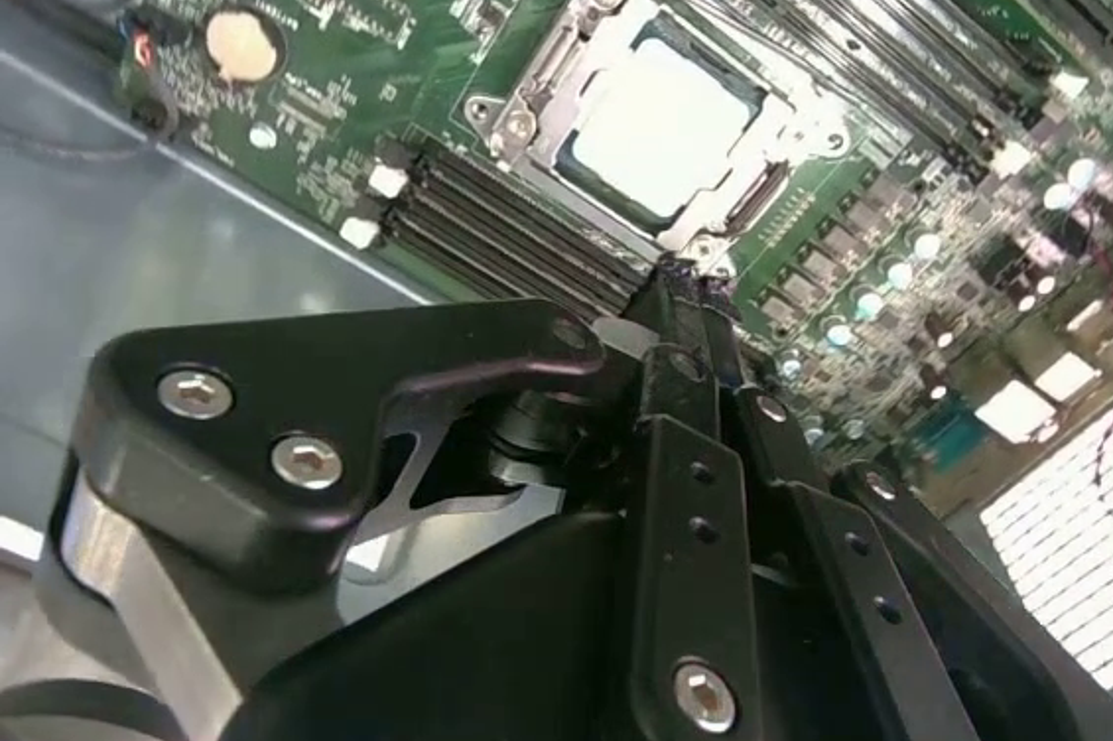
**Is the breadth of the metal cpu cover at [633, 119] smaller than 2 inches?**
No

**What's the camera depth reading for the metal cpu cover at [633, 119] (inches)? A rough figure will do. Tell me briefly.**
Depth: 9 inches.

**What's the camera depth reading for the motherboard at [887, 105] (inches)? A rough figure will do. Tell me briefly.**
Close to 9 inches.

